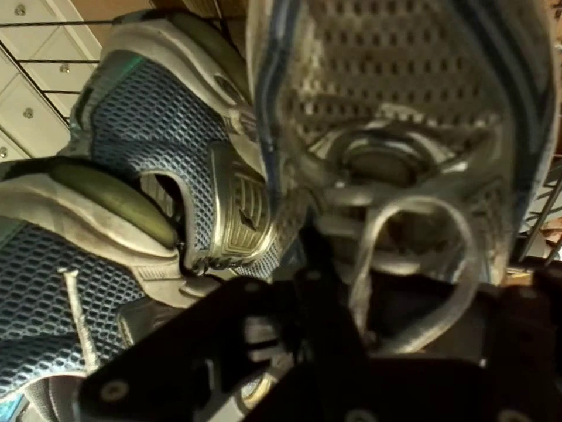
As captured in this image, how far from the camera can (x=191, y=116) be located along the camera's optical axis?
21.9cm

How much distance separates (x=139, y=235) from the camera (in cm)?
19.6

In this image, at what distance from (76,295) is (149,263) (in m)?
0.051

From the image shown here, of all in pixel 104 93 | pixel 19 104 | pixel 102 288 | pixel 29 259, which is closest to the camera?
pixel 29 259

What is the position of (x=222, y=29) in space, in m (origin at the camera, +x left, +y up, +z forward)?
(0.033, 0.100, 0.234)

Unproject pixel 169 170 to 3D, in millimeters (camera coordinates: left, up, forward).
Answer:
(57, 21, 214)

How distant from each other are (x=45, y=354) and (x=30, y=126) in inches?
67.46

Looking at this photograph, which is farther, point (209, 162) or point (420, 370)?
point (209, 162)

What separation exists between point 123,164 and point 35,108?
169.4cm

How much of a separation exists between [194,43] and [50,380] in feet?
0.603

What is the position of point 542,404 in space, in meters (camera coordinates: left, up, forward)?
(-0.044, -0.033, 0.076)

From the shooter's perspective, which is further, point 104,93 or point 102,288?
point 104,93

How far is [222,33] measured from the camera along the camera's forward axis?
0.230m

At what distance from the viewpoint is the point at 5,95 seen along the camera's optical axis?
147.6 centimetres

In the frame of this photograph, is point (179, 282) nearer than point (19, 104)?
Yes

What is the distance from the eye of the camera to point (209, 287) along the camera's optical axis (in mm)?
266

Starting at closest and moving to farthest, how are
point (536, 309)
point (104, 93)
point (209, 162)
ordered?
point (536, 309) < point (104, 93) < point (209, 162)

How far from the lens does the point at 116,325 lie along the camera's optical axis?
0.183 metres

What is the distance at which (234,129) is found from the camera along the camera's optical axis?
0.810ft

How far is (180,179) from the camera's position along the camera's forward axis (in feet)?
0.732

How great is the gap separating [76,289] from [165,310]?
0.069 m

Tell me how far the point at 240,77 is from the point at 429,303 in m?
0.168

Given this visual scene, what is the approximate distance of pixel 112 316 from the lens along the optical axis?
0.182 m
